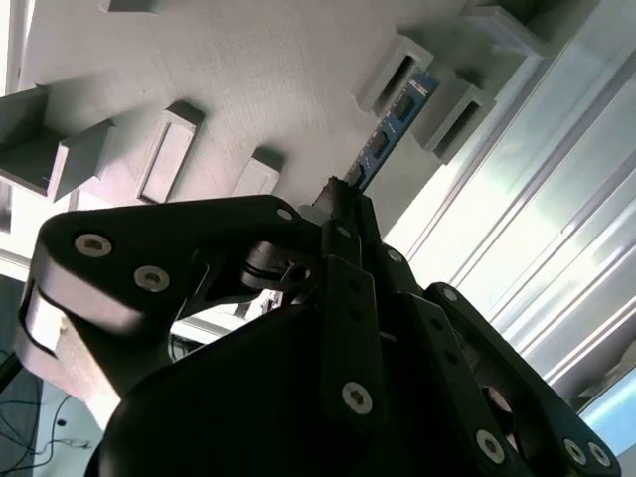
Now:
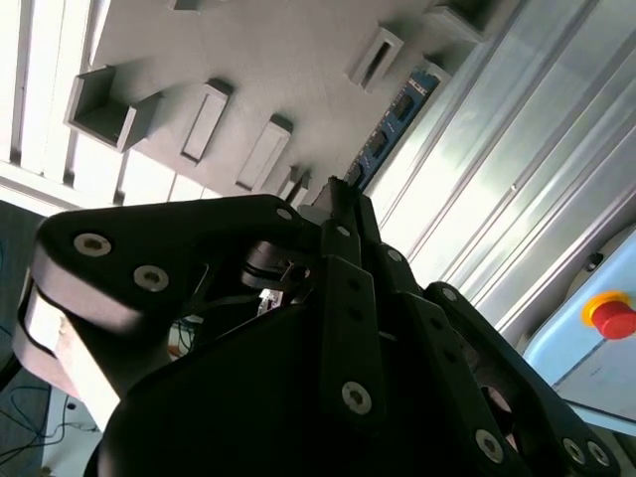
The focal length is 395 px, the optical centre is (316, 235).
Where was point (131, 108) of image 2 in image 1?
[62, 146]
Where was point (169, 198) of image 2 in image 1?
hidden
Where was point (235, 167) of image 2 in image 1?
hidden
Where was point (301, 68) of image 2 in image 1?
[293, 88]
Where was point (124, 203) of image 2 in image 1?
hidden
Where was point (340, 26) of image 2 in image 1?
[345, 33]
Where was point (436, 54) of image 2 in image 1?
[473, 70]
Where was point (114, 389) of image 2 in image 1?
on the gripper
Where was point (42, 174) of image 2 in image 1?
out of view
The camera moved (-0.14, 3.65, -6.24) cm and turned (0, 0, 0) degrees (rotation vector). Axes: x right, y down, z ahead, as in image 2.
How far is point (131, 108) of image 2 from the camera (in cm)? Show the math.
In image 1: (62, 146)
Lens distortion: small
With the camera's turn undone = (62, 146) rotated by (0, 0, 0) degrees = (62, 146)
Disparity in x = 62 - 131 = -69 px
Pixels from centre = 62 - 316 = -254 px
Depth = (focal length * move right - pixels from centre * move ahead) / disparity = (395 * (-0.14) - (-254) * (-6.24)) / (-69) = (-55.3 - 1584.96) / (-69) = -1640.26 / (-69) = 23.8 cm
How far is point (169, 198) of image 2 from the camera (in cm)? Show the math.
In image 1: hidden, so can't triangulate
Estimated depth ≈ 31.6 cm
